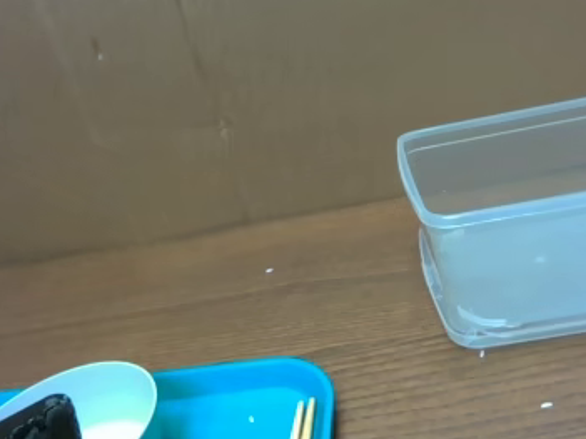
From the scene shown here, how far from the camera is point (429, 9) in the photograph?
0.528m

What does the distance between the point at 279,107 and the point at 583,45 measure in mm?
319

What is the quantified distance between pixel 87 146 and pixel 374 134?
1.072ft

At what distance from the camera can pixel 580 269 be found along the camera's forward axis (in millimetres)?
333

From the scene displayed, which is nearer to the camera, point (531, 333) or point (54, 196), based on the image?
point (531, 333)

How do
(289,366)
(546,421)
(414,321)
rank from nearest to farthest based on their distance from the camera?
1. (546,421)
2. (289,366)
3. (414,321)

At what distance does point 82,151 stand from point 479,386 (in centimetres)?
50.7

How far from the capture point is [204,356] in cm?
43.8

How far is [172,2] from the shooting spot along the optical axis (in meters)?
0.554

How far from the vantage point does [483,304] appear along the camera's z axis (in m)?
0.355

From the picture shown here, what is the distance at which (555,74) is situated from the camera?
1.779 ft

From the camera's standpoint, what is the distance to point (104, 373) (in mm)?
370

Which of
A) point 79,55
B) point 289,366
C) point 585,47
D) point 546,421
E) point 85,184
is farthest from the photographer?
point 85,184

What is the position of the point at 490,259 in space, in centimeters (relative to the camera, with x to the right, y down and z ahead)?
(12.5, 2.5, 33.3)

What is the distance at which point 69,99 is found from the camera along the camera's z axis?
2.014ft

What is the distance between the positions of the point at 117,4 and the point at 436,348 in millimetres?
454

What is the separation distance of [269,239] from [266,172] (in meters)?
0.079

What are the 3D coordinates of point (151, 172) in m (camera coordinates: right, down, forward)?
(-0.163, -0.054, 0.645)

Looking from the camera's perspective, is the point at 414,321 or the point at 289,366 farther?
the point at 414,321

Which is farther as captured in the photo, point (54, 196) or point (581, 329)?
point (54, 196)

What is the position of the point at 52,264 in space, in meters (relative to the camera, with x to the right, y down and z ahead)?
(-0.297, 0.056, 0.698)

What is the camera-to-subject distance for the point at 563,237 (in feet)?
1.047

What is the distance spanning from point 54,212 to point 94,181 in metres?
0.073
